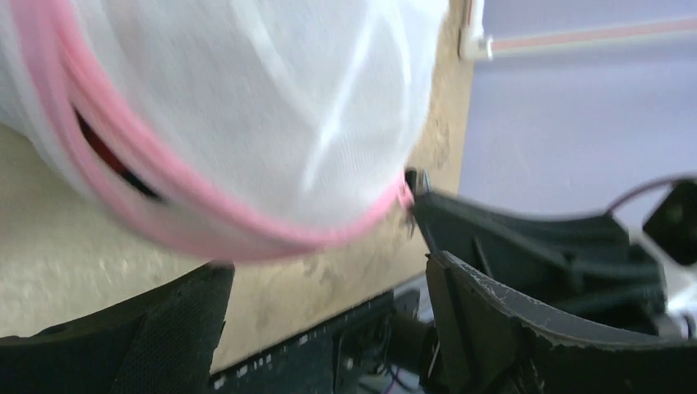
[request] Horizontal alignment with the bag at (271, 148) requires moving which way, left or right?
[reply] left
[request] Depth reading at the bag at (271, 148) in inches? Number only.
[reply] 4.0
